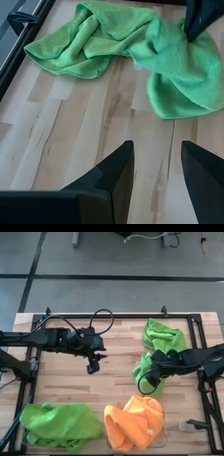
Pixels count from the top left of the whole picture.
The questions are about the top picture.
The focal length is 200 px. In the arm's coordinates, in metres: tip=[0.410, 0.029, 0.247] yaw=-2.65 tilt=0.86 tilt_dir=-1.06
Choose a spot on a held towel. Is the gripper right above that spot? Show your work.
Held towel: at (188, 81)
Spot straight below the gripper: (150, 200)
Gap right in the image ~ 0.064 m
Gap up in the image ~ 0.166 m
Image right, in the arm's axes = (cos(yaw), sin(yaw)) = (cos(-2.65), sin(-2.65)) = (-0.882, -0.472)
Image up, in the arm's axes = (-sin(yaw), cos(yaw)) = (0.472, -0.882)
Move = gap right * image right + gap up * image up = 0.064 * (-0.882, -0.472) + 0.166 * (0.472, -0.882) = (0.022, -0.177) m
New position = tip + move = (0.410, 0.029) + (0.022, -0.177) = (0.432, -0.148) m
Length of the move = sqrt(0.022**2 + (-0.177)**2) = 0.178 m
Lined up (within 0.02 m)? 0.178 >= 0.02, so no
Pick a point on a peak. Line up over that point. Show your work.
Peak: at (188, 43)
Spot straight below the gripper: (150, 200)
Gap right in the image ~ 0.062 m
Gap up in the image ~ 0.211 m
Image right, in the arm's axes = (cos(yaw), sin(yaw)) = (cos(-2.65), sin(-2.65)) = (-0.882, -0.472)
Image up, in the arm's axes = (-sin(yaw), cos(yaw)) = (0.472, -0.882)
Move = gap right * image right + gap up * image up = 0.062 * (-0.882, -0.472) + 0.211 * (0.472, -0.882) = (0.045, -0.215) m
New position = tip + move = (0.410, 0.029) + (0.045, -0.215) = (0.455, -0.186) m
Length of the move = sqrt(0.045**2 + (-0.215)**2) = 0.220 m
Lined up before the move (within 0.02 m)? 0.220 >= 0.02, so no
